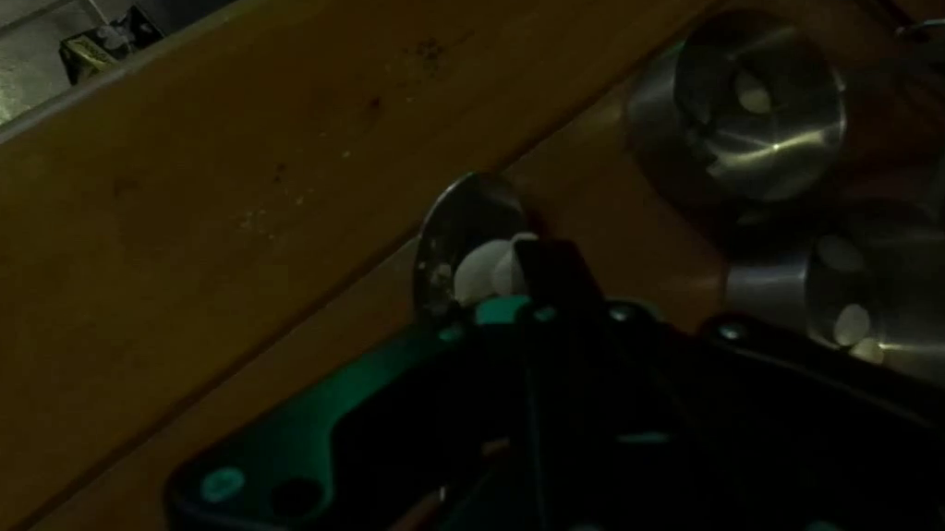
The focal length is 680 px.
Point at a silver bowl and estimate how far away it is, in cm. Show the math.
Position in the image: (735, 107)
Endpoints: (653, 183), (822, 55)
Apparent size = √((822 - 653)² + (183 - 55)²) = 212 px
Physical size ≈ 6.8 cm
Depth = focal length × physical size / apparent size = 680 × 6.8 / 212 = 21.8 cm
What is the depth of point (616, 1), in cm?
23.4
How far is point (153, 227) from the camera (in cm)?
17.7
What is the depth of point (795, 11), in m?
0.26
